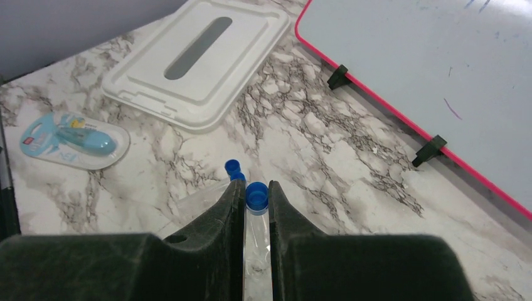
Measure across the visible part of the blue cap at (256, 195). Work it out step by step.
Physical size ≈ 1.5 cm
Edges: (256, 182), (256, 211)
Size in the image = 211 - 182 = 29 px
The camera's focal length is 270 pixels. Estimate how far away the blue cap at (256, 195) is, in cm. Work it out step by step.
Distance = focal length · physical size / size in the image = 270 · 1.5 / 29 = 14.0 cm
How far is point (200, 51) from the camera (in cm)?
43.8
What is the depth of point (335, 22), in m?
0.388
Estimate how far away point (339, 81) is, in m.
0.375
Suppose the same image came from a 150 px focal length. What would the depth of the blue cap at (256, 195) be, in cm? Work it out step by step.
Distance = focal length · physical size / size in the image = 150 · 1.5 / 29 = 7.8 cm
